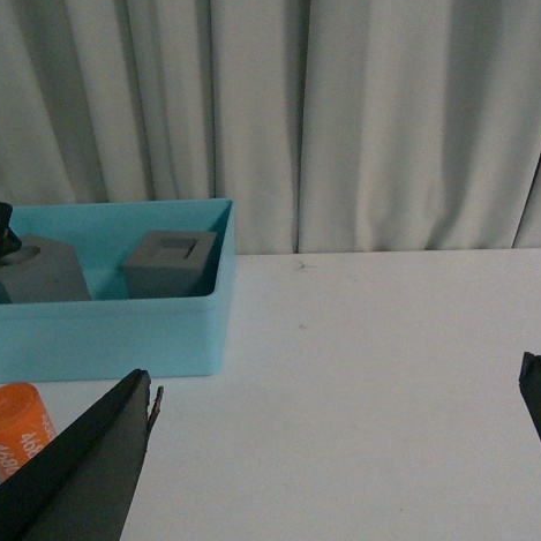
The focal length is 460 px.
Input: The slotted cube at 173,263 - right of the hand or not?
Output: no
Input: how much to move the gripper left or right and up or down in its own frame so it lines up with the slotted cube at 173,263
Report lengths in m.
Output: left 0.13 metres, down 0.18 metres
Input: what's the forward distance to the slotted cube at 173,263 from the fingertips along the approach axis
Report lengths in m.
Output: approx. 0.36 metres
